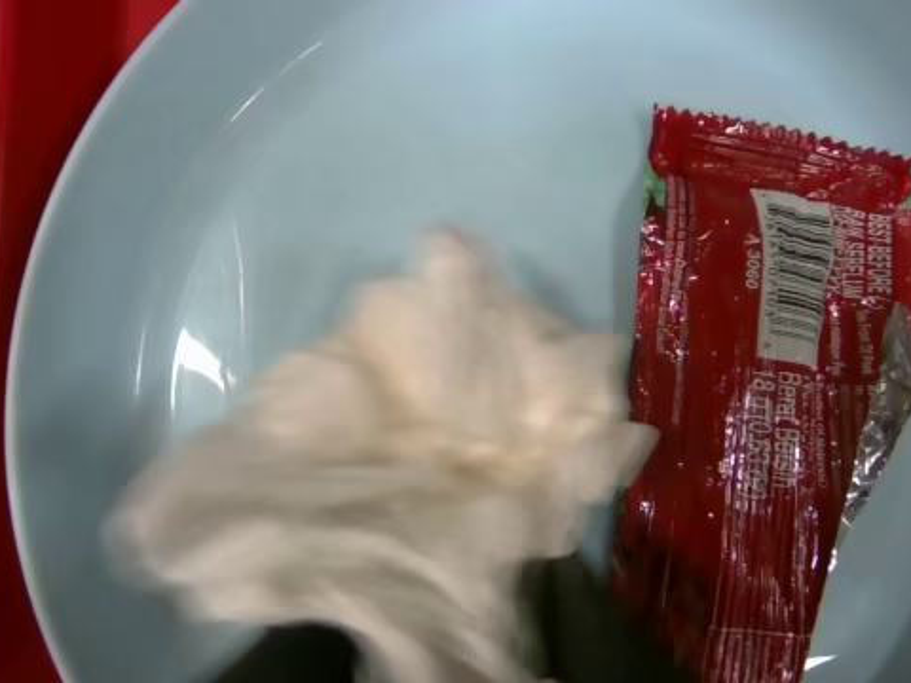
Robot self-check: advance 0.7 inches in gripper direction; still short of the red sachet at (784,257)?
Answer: Yep.
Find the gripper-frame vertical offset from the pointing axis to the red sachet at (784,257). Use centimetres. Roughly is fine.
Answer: Up: 4 centimetres.
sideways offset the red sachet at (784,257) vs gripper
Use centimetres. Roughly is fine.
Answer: Right: 6 centimetres.
